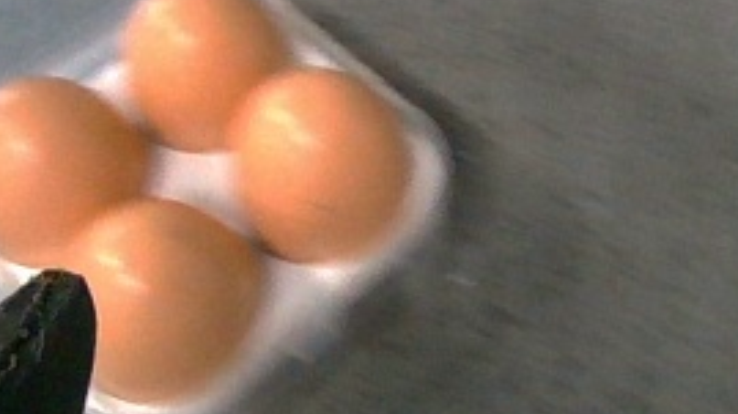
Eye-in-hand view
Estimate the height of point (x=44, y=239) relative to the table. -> Approximately 3.9 centimeters.
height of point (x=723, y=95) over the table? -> Approximately 0.0 centimeters.
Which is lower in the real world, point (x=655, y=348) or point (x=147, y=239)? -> Point (x=655, y=348).
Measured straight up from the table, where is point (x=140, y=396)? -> Approximately 3.6 centimeters.
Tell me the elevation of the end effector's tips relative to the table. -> Approximately 14.9 centimeters.
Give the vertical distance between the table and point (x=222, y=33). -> Approximately 5.1 centimeters.
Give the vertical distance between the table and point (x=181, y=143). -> Approximately 3.2 centimeters.
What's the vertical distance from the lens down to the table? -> Approximately 24.1 centimeters.
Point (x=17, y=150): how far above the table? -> Approximately 5.5 centimeters.
